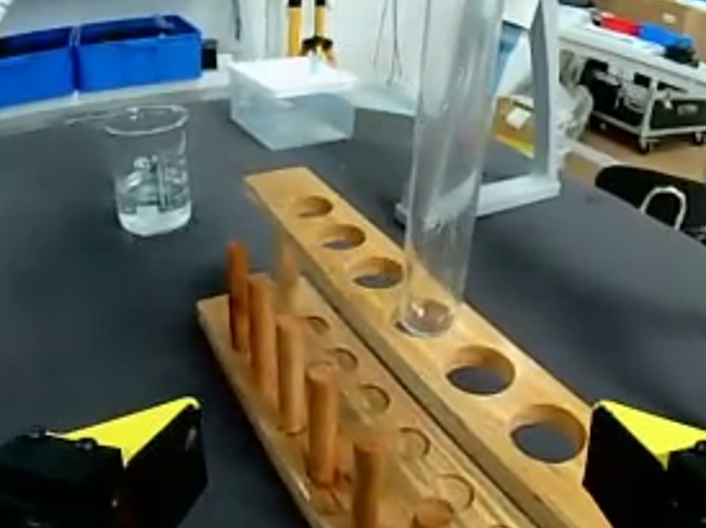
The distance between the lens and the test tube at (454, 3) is 122 mm.
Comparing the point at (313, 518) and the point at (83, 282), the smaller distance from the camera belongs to the point at (313, 518).
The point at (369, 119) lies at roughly 629 mm from the camera.
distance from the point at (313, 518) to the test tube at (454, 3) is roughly 182 mm
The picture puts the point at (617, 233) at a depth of 415 mm.
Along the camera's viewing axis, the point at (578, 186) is 492 mm out.
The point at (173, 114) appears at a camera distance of 379 mm.
